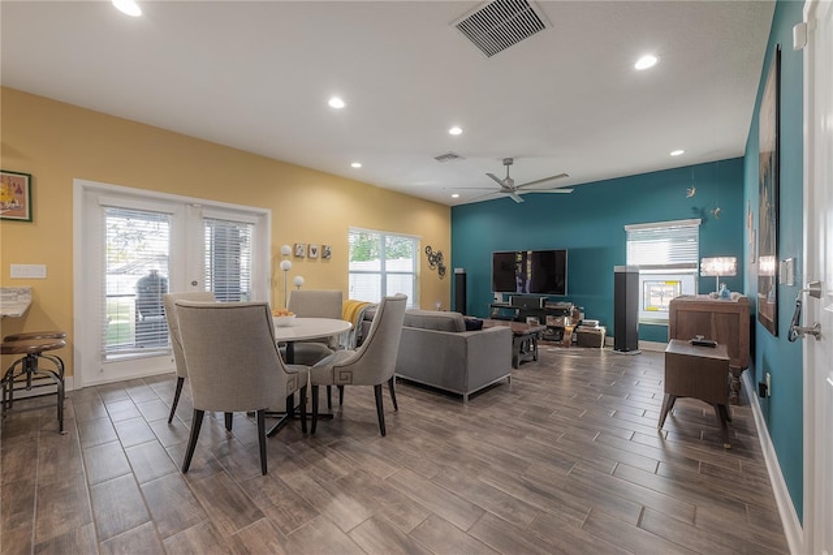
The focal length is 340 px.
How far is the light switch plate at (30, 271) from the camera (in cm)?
310.0
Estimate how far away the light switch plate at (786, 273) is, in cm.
147.7
